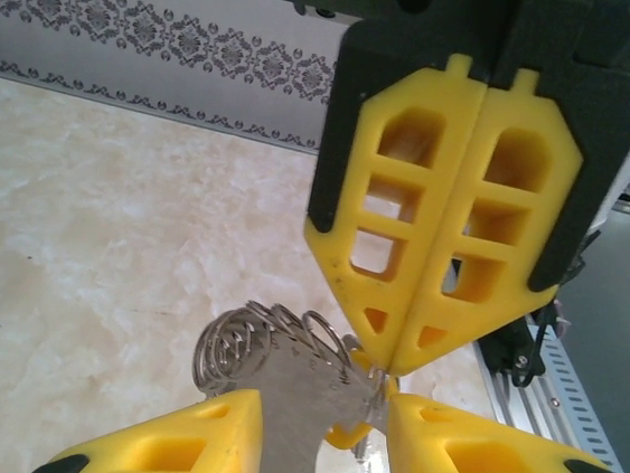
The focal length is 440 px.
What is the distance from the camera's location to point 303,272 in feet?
1.56

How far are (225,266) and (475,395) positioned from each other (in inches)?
11.06

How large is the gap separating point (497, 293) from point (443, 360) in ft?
1.28

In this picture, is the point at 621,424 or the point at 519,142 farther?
the point at 621,424

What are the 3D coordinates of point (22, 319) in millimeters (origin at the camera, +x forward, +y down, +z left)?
(350, 66, 233)

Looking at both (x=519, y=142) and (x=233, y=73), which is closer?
(x=519, y=142)

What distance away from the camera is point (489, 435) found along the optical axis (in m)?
0.07

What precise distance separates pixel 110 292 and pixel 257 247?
15.6cm

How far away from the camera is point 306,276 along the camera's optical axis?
47.4 centimetres

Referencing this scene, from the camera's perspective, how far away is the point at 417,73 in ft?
0.24

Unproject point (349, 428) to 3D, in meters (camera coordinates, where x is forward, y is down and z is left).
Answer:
(0.125, 0.056, -0.010)

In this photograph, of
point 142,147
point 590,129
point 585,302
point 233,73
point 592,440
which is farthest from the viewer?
point 233,73

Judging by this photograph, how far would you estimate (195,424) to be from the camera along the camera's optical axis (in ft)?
0.24

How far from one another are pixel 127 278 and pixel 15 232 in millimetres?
112

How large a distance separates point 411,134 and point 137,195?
0.45 metres

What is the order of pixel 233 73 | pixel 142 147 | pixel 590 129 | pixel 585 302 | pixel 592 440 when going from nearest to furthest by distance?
1. pixel 590 129
2. pixel 592 440
3. pixel 142 147
4. pixel 585 302
5. pixel 233 73

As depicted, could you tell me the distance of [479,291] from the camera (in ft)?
0.29

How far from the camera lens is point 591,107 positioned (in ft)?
0.24

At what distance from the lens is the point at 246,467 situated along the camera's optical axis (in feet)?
0.26

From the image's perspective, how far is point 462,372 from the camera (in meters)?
0.44

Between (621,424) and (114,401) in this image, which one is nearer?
(114,401)

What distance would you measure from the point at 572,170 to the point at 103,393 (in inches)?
13.73

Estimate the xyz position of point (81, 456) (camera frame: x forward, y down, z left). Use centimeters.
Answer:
(6.5, 3.3, 3.5)
